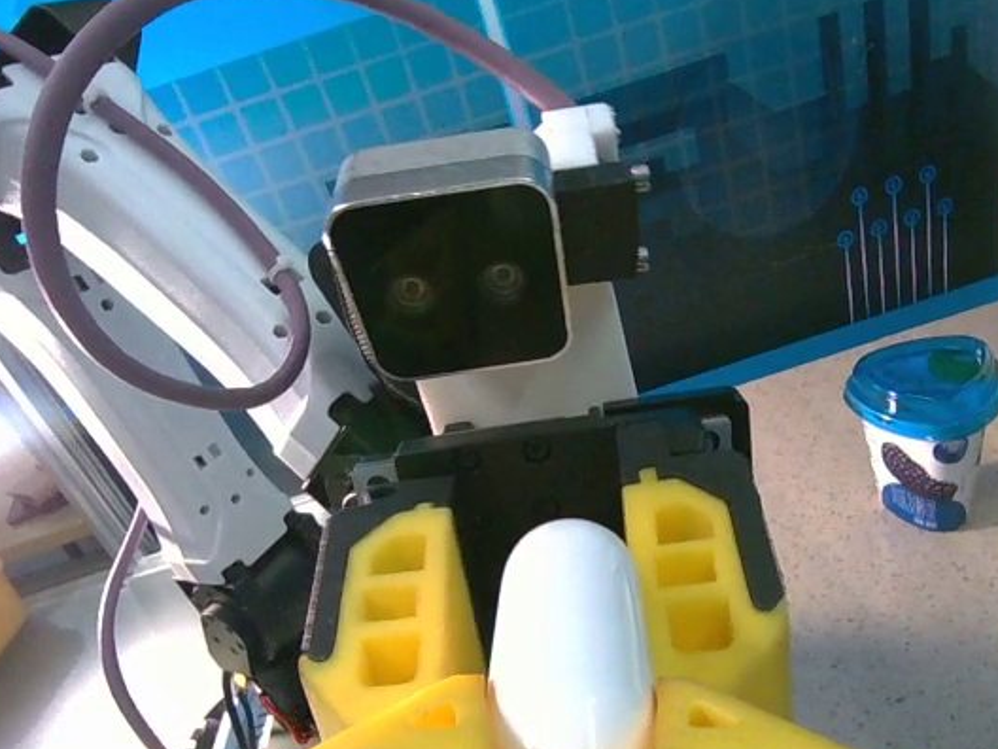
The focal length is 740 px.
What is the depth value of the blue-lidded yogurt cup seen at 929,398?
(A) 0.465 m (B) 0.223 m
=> (A)
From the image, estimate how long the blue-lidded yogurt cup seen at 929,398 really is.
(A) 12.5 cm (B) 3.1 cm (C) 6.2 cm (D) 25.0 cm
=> (A)
